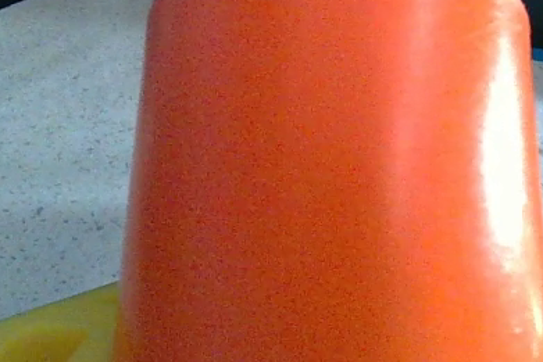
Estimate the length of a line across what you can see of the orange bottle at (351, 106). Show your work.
Physical span ≈ 4.5 cm
Edge pixels: (140, 106), (532, 106)
Apparent span = 532 − 140 = 392 px
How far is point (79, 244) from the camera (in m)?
0.32
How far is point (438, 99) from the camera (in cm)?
5.3
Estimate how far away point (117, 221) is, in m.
0.34
